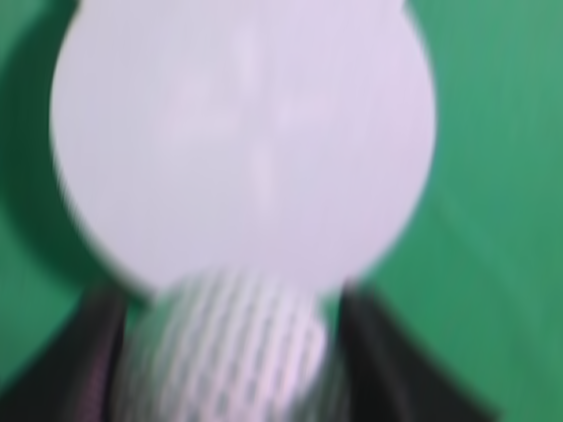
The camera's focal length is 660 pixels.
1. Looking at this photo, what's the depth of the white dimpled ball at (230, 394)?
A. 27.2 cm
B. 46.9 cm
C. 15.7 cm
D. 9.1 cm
D
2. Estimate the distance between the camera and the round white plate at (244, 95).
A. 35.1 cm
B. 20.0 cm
B
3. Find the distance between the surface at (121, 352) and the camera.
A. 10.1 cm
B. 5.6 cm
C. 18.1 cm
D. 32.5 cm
A
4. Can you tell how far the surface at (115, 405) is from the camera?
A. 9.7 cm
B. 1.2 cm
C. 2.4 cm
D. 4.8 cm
A
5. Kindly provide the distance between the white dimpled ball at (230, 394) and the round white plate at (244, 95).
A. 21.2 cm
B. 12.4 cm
B
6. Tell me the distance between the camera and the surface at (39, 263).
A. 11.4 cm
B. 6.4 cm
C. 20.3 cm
C
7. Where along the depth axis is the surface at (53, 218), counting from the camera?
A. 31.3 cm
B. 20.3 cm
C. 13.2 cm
B
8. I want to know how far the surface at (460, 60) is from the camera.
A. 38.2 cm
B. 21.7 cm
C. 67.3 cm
B
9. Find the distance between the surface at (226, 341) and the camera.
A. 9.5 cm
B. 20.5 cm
A
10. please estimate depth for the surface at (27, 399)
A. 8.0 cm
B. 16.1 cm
A
